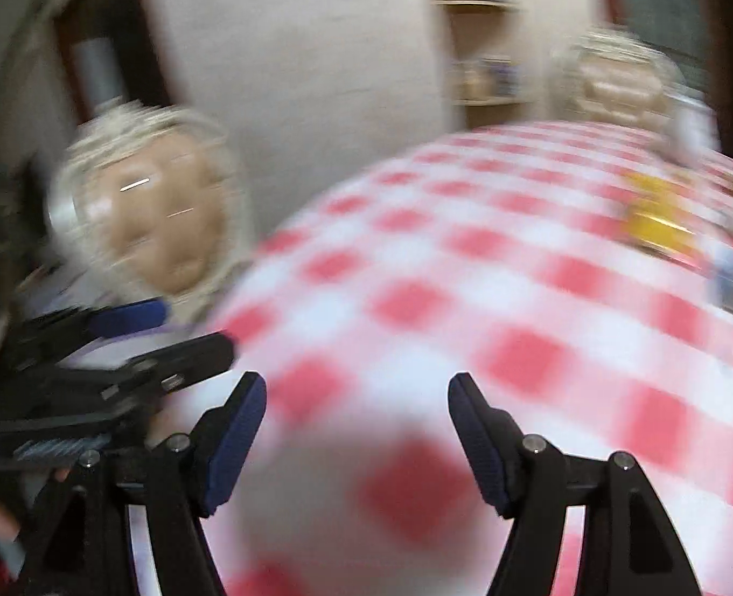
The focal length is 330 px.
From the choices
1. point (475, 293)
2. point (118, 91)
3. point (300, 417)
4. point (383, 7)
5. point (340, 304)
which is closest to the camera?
point (300, 417)

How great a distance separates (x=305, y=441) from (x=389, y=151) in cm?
101.4

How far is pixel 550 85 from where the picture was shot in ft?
3.221

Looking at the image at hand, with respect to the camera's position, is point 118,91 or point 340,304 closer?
point 340,304

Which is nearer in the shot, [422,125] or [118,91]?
[422,125]

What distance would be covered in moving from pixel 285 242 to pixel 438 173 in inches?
10.62

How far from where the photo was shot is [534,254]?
288 mm

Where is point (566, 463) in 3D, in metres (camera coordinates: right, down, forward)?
(0.046, 0.038, 0.059)

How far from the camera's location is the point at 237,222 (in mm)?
880

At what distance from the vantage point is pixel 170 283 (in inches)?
26.39

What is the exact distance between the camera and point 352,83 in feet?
2.921

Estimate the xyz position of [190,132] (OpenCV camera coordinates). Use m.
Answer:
(-0.480, -0.452, 0.732)

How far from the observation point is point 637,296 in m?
0.212

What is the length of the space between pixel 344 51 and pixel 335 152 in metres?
0.361

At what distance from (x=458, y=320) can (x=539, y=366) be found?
7.3cm

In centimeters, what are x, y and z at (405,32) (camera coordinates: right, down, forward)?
(12.3, -78.5, 74.7)

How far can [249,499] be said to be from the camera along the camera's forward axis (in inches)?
6.50

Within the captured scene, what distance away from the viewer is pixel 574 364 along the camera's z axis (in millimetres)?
188

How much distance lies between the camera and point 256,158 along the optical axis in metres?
1.131

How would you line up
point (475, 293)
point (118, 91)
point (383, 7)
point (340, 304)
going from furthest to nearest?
point (118, 91) > point (383, 7) > point (340, 304) > point (475, 293)

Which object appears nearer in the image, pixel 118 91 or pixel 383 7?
pixel 383 7

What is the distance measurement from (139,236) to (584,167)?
0.860m
